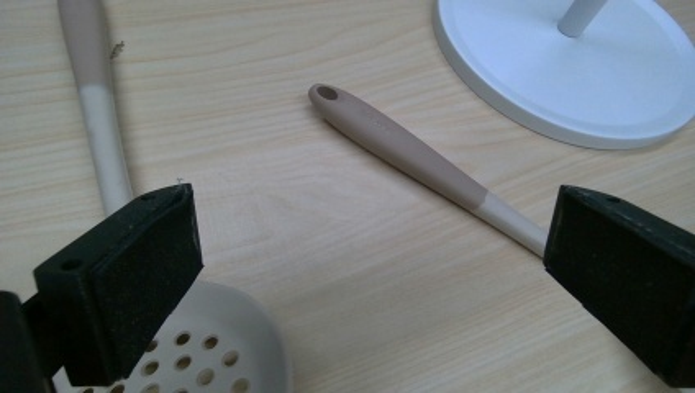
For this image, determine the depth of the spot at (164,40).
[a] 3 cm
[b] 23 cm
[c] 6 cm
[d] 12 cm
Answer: b
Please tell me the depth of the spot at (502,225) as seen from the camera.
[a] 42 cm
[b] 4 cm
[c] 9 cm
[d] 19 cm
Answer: d
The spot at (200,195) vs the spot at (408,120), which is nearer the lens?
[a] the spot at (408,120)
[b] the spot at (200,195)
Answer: b
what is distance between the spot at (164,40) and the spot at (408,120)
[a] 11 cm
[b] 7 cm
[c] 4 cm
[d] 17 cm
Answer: d
